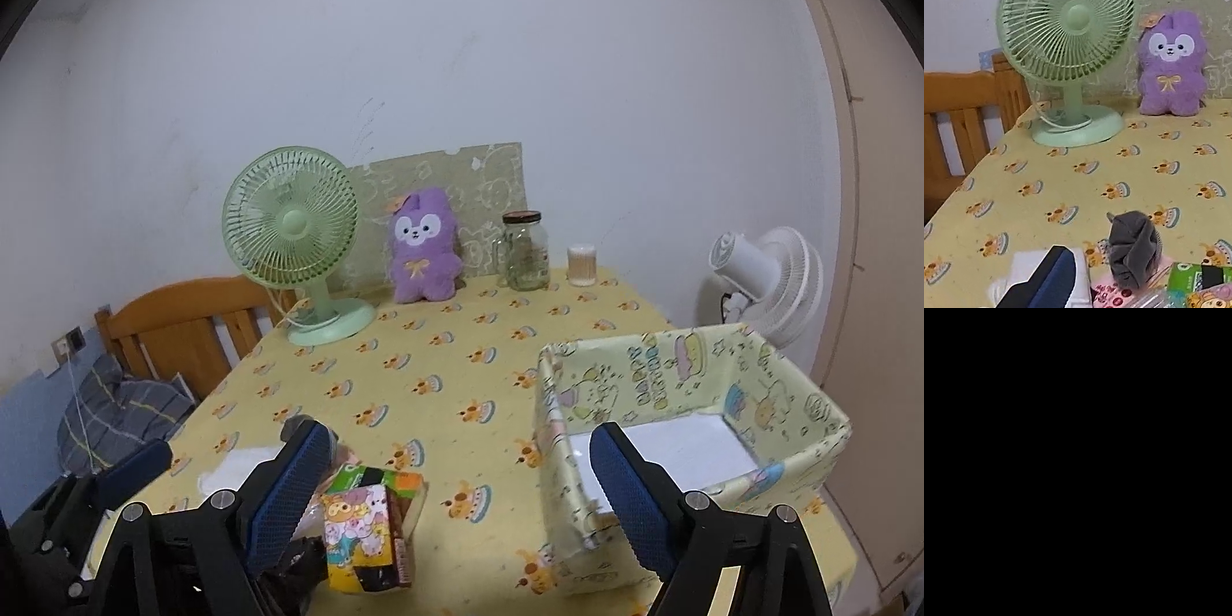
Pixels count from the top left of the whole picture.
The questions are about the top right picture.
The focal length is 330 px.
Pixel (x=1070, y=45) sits 447 mm from the camera.
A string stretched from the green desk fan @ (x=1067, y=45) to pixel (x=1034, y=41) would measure 48 mm.
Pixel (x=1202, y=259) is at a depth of 275 mm.
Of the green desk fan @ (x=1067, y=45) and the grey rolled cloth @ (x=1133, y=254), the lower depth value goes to the grey rolled cloth.
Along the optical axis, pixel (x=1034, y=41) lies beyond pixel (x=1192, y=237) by 131 mm.
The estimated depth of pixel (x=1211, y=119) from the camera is 585 mm.
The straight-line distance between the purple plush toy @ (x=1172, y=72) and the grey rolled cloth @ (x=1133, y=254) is 451 mm.
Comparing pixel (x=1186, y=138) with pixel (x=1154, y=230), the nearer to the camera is pixel (x=1154, y=230).
